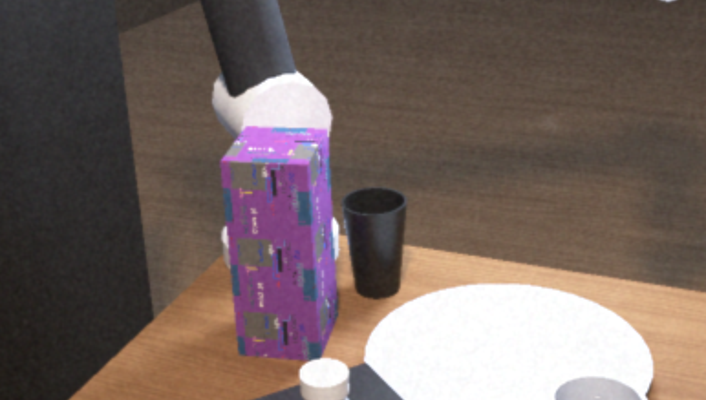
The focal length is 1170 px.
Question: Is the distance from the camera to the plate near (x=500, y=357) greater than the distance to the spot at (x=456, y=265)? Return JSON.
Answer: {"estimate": false}

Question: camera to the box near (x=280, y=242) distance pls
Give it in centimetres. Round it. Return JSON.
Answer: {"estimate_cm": 104}

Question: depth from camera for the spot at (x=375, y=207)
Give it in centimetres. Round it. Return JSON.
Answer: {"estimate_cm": 119}

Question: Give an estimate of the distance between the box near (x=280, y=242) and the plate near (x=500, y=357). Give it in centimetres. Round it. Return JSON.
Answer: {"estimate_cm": 23}

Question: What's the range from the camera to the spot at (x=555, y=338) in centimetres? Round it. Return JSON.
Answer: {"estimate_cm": 110}

